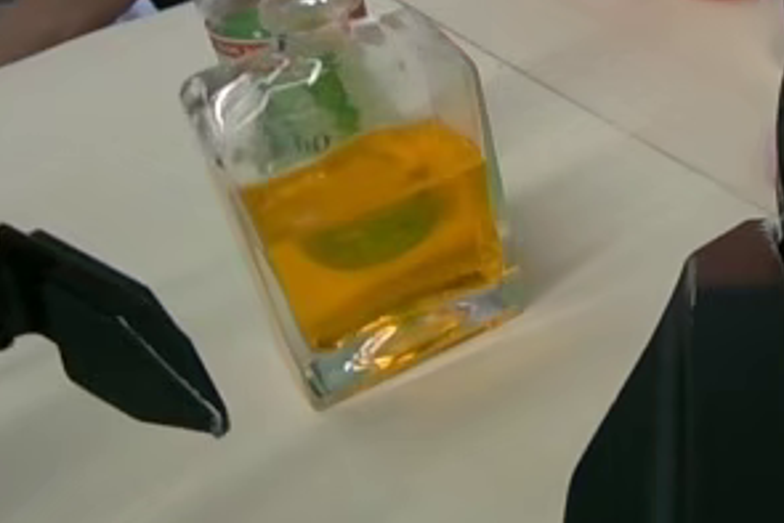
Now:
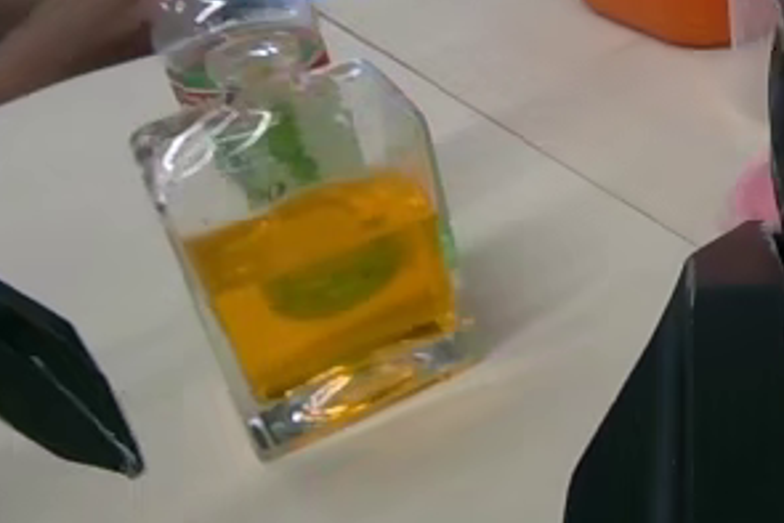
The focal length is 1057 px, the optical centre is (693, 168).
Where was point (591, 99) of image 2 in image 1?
[617, 49]
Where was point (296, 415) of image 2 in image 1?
[347, 365]
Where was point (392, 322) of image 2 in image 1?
[436, 272]
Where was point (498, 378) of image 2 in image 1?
[544, 326]
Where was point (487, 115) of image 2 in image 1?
[513, 65]
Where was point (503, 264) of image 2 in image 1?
[541, 213]
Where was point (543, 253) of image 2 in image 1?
[580, 202]
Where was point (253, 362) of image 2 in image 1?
[306, 312]
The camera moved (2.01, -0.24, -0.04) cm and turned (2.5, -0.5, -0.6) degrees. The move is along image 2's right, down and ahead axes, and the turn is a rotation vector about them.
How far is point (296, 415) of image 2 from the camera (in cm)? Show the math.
Match in image 1: (347, 365)
Lens distortion: small
With the camera's turn undone = (347, 365) rotated by (-2.5, 0.5, 0.6) degrees = (352, 409)
Disparity in x = 352 - 296 = 56 px
Pixels from centre = 352 - 693 = -341 px
Depth = (focal length × move right - pixels from centre × move ahead) / disparity = (1057 × 2.01 - (-341) × (-0.04)) / 56 = (2124.57 - 13.64) / 56 = 2110.93 / 56 = 37.7 cm
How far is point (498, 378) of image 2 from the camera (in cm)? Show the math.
Match in image 1: (544, 326)
Lens distortion: small
With the camera's turn undone = (544, 326) rotated by (-2.5, 0.5, 0.6) degrees = (550, 372)
Disparity in x = 550 - 498 = 52 px
Pixels from centre = 550 - 693 = -143 px
Depth = (focal length × move right - pixels from centre × move ahead) / disparity = (1057 × 2.01 - (-143) × (-0.04)) / 52 = (2124.57 - 5.72) / 52 = 2118.85 / 52 = 40.7 cm
